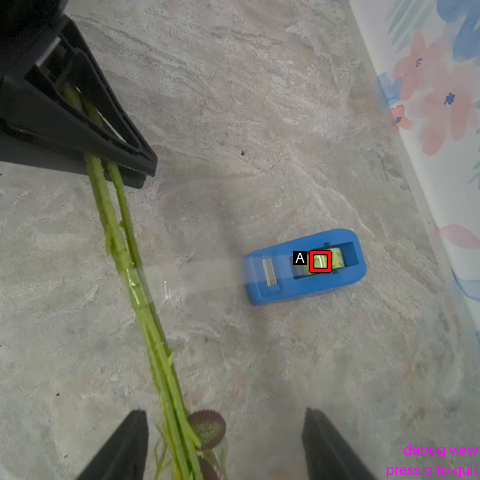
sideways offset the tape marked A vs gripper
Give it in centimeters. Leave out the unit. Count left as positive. -8.4
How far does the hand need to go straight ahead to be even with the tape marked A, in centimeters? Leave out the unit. 18.6
